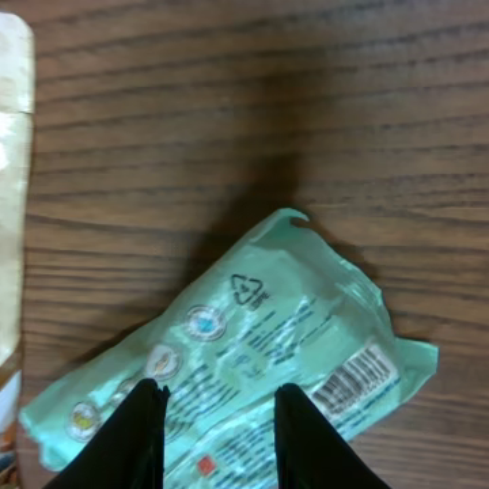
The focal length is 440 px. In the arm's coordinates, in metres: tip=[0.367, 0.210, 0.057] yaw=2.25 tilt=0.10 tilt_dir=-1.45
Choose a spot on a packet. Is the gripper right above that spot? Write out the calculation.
Packet: at (277, 321)
Spot straight below the gripper: (239, 323)
Error right in the image ≈ 0.010 m
Error up in the image ≈ 0.002 m
Image right, in the arm's axes = (cos(yaw), sin(yaw)) = (cos(2.25), sin(2.25)) = (-0.628, 0.778)
Image up, in the arm's axes = (-sin(yaw), cos(yaw)) = (-0.778, -0.628)
Move = error right × image right + error up × image up = 0.010 × (-0.628, 0.778) + 0.002 × (-0.778, -0.628) = (-0.008, 0.007) m
Target = tip + move = (0.367, 0.210) + (-0.008, 0.007) = (0.359, 0.217) m
Distance to move = √((-0.008)² + 0.007²) = 0.011 m
Lined up (within 0.02 m)? 0.011 < 0.02, so yes
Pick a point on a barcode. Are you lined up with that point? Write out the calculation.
Barcode: at (367, 371)
Spot straight below the gripper: (239, 323)
Error right in the image ≈ 0.036 m
Error up in the image ≈ -0.012 m
Image right, in the arm's axes = (cos(yaw), sin(yaw)) = (cos(2.25), sin(2.25)) = (-0.628, 0.778)
Image up, in the arm's axes = (-sin(yaw), cos(yaw)) = (-0.778, -0.628)
Move = error right × image right + error up × image up = 0.036 × (-0.628, 0.778) + (-0.012) × (-0.778, -0.628) = (-0.013, 0.036) m
Target = tip + move = (0.367, 0.210) + (-0.013, 0.036) = (0.354, 0.246) m
Distance to move = √((-0.013)² + 0.036²) = 0.038 m
Lined up (within 0.02 m)? 0.038 ≥ 0.02, so no
